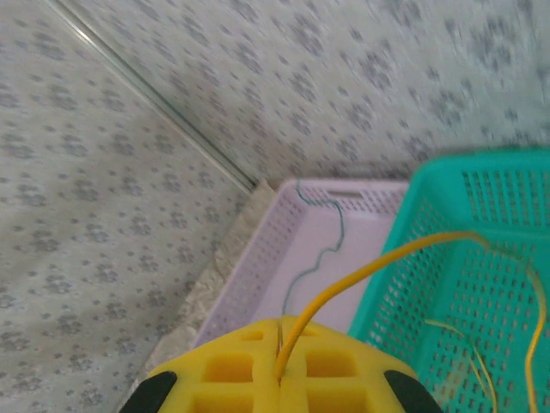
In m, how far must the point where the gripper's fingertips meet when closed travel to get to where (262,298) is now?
0.52

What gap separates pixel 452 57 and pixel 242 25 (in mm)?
247

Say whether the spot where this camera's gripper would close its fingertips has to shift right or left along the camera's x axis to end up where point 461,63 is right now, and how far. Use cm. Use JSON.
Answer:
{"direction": "right", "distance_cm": 17.1}

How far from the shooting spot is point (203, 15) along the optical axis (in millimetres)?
436

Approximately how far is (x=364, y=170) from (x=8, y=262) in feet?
2.09

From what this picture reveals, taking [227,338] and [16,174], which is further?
[16,174]

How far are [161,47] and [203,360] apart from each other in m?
0.60

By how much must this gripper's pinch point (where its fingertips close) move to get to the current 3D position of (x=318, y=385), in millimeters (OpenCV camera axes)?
(7, -4, -34)

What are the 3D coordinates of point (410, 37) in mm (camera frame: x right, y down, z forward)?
(127, -160, 314)

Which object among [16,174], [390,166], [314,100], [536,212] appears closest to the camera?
[536,212]

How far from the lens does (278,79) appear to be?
0.47m

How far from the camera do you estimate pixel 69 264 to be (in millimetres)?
642

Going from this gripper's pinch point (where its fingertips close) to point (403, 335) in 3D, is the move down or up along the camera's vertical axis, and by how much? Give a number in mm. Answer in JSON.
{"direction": "down", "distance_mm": 110}

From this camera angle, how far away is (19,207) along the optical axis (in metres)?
0.58

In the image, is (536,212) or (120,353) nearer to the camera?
(536,212)

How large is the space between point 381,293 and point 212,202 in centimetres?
54.8

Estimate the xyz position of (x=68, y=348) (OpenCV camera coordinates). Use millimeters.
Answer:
(-410, 278, 656)

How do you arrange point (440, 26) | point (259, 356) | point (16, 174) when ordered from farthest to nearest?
point (16, 174) > point (440, 26) > point (259, 356)

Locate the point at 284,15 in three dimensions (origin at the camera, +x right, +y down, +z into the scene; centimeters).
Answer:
(1.0, -21.2, 36.8)

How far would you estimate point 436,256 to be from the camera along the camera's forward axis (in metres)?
0.41

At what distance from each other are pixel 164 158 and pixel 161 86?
0.494 feet

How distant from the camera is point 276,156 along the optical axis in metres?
0.69

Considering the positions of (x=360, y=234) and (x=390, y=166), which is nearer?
(x=390, y=166)

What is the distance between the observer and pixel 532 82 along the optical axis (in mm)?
290

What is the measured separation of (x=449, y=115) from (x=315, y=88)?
0.17 metres

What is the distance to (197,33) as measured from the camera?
0.48m

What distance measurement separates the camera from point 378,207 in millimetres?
510
